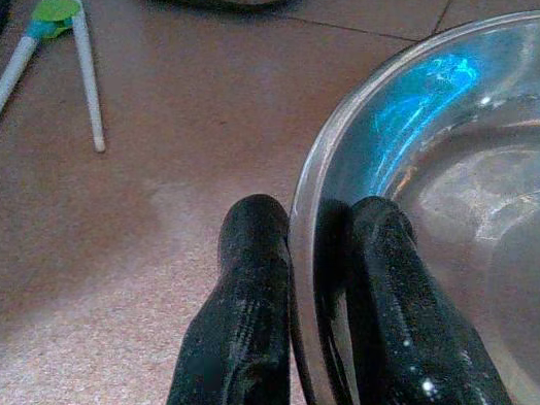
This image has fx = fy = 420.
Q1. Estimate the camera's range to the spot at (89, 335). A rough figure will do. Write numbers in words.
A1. five inches

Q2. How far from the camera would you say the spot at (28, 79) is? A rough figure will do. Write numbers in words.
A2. nine inches

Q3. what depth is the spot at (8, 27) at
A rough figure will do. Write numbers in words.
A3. ten inches

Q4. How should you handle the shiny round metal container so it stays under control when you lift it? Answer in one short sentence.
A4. Grip its rim firmly and lift slowly, keeping it level so it doesn't slip or tip.

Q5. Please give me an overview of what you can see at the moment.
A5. My two black gripper fingers are on either side of the rim of a shiny metal bowl, which has a bright blue reflection on its inner wall. At the upper left there is an object with two pale rods and a green and teal top. Part of a dark object is also visible at the top edge of the view.

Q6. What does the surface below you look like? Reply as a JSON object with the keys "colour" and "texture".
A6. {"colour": "pinkish brown", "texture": "speckled"}

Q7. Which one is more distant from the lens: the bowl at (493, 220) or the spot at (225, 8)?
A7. the spot at (225, 8)

